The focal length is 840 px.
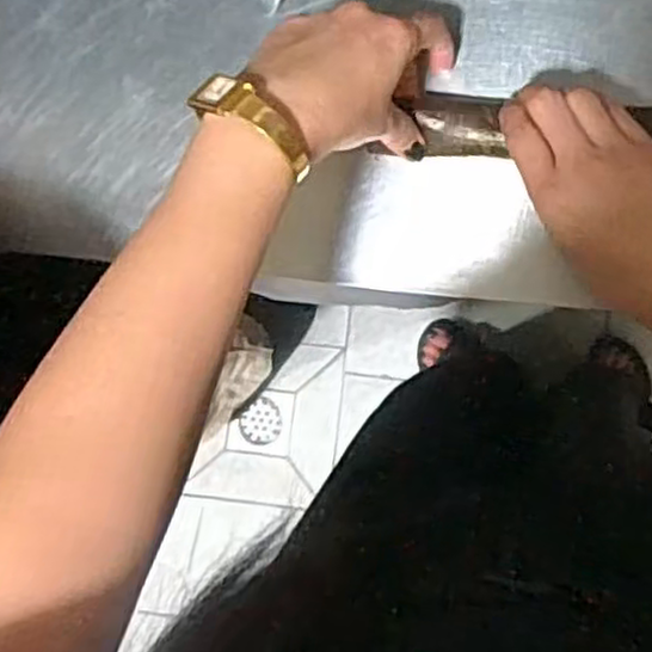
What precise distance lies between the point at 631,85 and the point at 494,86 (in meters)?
0.078

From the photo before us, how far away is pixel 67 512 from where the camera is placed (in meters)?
0.313

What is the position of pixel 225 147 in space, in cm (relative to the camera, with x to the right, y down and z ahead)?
(-4.1, -7.4, 34.9)

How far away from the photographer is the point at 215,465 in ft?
4.838

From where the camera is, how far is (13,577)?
0.993 feet

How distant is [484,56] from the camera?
1.530 ft

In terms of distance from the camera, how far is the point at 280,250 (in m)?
1.068

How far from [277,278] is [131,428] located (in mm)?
759

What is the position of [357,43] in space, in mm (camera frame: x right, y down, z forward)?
(14, -132, 384)

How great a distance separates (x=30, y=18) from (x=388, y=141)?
25.8cm

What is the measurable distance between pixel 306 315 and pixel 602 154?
985 millimetres

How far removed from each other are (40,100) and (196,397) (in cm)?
29.6

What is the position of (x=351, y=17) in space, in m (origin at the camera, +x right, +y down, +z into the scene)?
(0.012, -0.149, 0.395)

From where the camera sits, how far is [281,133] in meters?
0.353

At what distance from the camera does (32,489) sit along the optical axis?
31.2 centimetres

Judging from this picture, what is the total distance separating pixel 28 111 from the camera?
0.550 m

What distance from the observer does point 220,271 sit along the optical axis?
1.132ft
